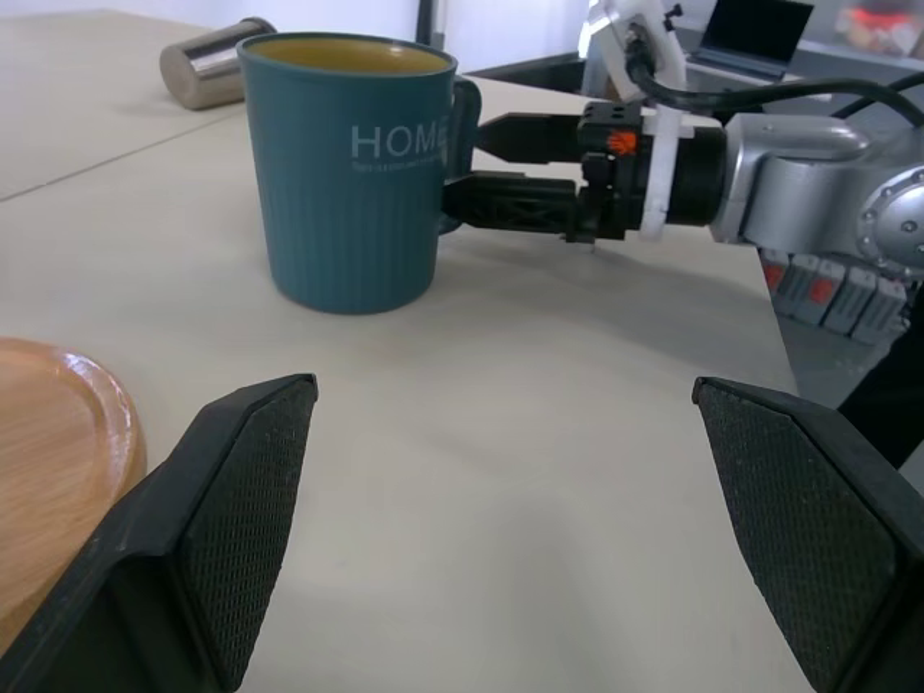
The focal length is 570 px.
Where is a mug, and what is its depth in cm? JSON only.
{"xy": [355, 172], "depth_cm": 19.9}
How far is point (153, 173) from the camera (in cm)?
33.3
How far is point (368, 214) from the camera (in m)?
0.211
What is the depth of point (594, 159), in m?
0.246
